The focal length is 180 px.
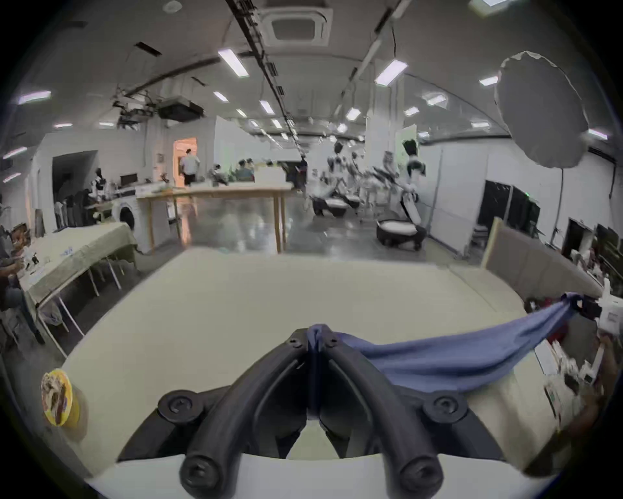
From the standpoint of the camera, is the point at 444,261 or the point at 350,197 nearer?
the point at 444,261

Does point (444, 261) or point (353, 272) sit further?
point (444, 261)

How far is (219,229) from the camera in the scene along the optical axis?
2.748 meters

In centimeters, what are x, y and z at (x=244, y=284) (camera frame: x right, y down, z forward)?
(-26.8, 13.7, 69.2)

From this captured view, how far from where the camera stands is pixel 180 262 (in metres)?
0.794

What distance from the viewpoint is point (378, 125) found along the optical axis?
4.620 metres

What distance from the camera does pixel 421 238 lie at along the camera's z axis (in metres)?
2.275

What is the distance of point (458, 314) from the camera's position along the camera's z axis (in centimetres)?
55.3

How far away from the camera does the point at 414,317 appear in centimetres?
56.0

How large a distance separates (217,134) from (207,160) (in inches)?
38.43

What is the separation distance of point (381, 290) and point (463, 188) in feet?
8.968

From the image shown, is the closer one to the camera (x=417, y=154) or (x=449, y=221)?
(x=417, y=154)

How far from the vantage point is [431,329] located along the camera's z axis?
0.501 metres

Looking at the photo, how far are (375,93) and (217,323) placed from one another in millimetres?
6705

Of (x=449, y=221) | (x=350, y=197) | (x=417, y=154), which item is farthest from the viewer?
(x=350, y=197)

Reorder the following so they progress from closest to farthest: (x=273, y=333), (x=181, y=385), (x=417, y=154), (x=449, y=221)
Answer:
(x=181, y=385) → (x=273, y=333) → (x=417, y=154) → (x=449, y=221)

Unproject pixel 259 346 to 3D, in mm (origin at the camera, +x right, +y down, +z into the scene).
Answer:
(-138, 256, 433)

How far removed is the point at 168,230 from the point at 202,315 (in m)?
2.389

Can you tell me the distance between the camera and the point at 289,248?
223.5 cm

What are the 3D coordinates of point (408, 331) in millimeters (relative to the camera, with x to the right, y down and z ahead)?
(310, 260, 502)

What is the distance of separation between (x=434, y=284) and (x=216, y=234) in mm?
2743

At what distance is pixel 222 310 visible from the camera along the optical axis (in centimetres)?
54.3

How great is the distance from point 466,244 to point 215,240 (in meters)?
3.666
